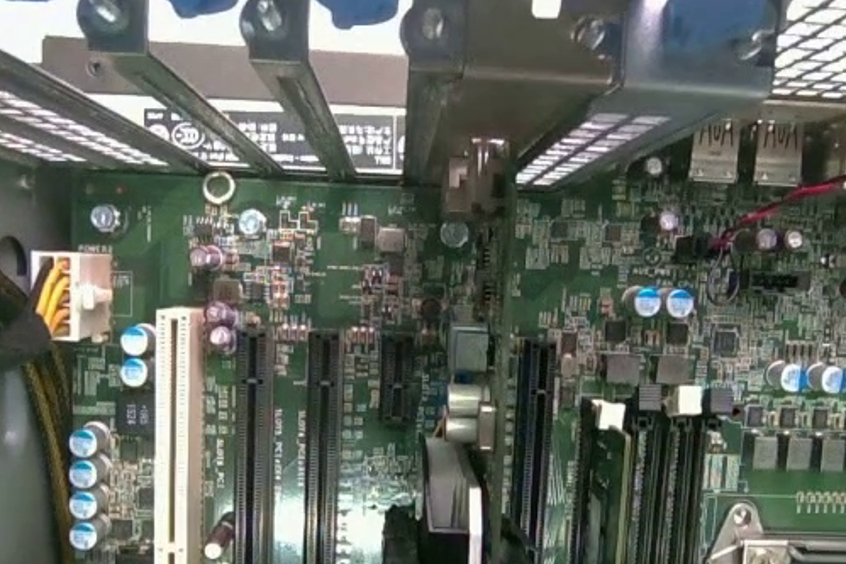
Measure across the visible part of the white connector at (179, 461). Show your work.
Physical size ≈ 1.3 cm
Opposite edges: (154, 461), (201, 461)
Size in pixels = 201 − 154 = 47 px
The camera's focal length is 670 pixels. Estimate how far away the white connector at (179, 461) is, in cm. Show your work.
Distance from the camera = focal length × physical size / size in pixels = 670 × 1.3 / 47 = 18.5 cm
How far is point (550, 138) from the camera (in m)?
0.12
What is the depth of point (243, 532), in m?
0.20
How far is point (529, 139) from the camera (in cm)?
12.8
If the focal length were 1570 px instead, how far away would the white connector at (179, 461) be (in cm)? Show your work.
Distance from the camera = focal length × physical size / size in pixels = 1570 × 1.3 / 47 = 43.4 cm
